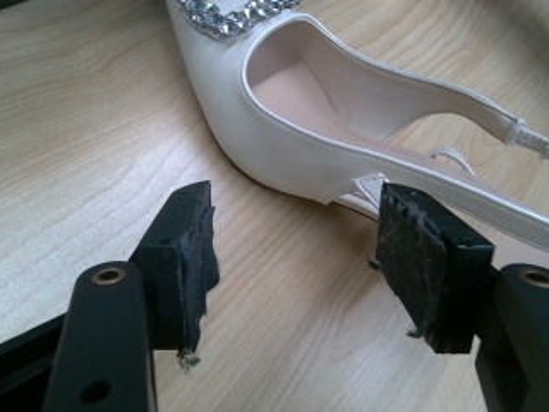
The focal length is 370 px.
From the viewpoint of this photo, the surface at (230, 232) is 17.6 centimeters away.
From the viewpoint of this photo, the surface at (241, 352) is 15.9 centimeters away.
From the viewpoint of this photo, the surface at (328, 187) is 15.7 centimeters away.
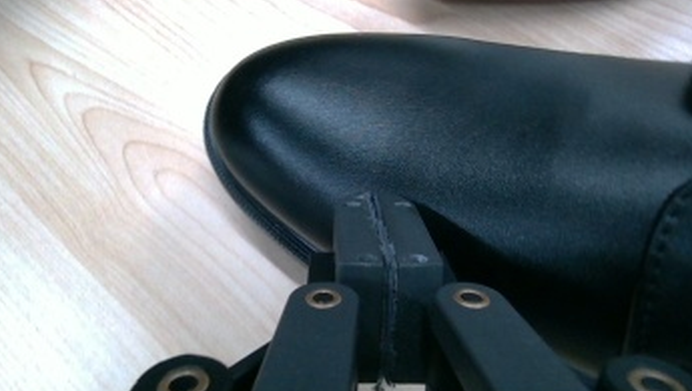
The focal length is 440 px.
From the viewpoint of this photo, the surface at (680, 301) is 7.9 centimeters away.
From the viewpoint of this photo, the surface at (586, 219) is 8.6 centimeters away.
From the viewpoint of this photo, the surface at (325, 139) is 11.3 centimeters away.
